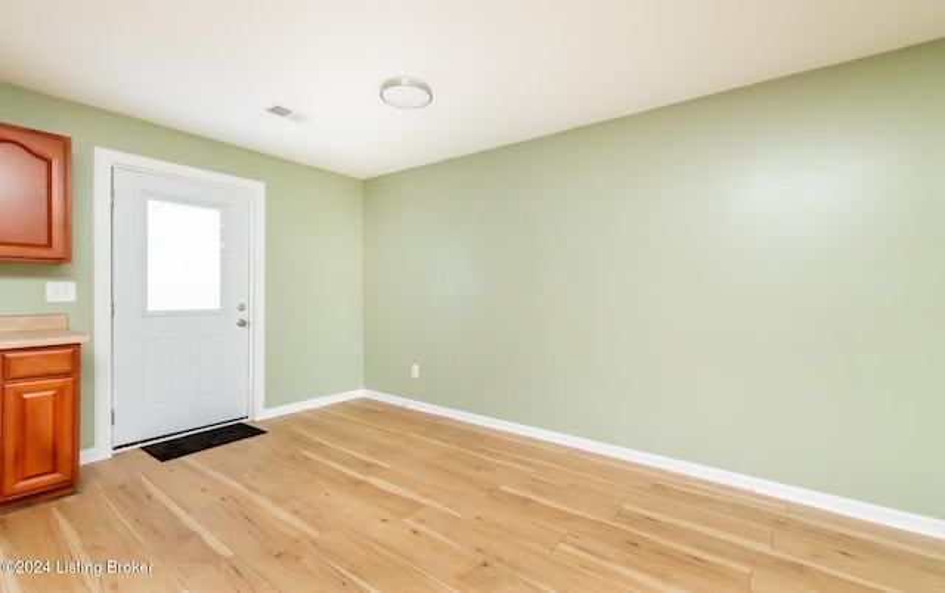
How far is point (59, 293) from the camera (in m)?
2.741
